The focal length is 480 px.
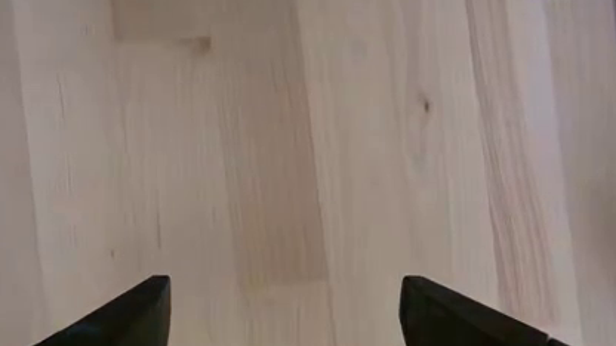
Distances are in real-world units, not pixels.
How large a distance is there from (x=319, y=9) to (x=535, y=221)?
16.5cm

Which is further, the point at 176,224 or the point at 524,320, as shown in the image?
the point at 524,320

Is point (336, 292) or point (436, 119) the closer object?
point (336, 292)

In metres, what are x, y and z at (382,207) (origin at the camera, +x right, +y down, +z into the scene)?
(0.038, 0.019, 0.259)

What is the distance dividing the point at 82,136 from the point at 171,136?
43mm

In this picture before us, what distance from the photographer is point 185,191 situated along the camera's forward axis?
9.25 inches

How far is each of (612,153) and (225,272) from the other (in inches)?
9.00

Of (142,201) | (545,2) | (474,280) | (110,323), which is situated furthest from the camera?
(545,2)

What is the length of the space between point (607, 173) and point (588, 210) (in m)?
0.024

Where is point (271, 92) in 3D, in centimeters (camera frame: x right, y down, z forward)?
(-1.9, -4.1, 25.0)

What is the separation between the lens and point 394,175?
262mm

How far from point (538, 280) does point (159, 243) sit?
207mm

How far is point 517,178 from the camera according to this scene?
27.9cm

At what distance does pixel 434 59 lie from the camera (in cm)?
27.3

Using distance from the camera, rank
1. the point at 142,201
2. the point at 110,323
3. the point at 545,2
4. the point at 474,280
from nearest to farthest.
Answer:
the point at 110,323
the point at 142,201
the point at 474,280
the point at 545,2

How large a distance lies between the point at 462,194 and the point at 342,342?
0.102 m

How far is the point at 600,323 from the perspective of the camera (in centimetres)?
28.5

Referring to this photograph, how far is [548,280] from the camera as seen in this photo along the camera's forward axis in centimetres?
27.9

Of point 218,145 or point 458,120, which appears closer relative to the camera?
point 218,145

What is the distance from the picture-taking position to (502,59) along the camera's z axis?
283 mm

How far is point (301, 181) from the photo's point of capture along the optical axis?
9.83 inches

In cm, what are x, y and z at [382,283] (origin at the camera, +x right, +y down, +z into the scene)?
(3.9, 5.8, 25.6)

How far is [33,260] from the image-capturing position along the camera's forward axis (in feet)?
0.704
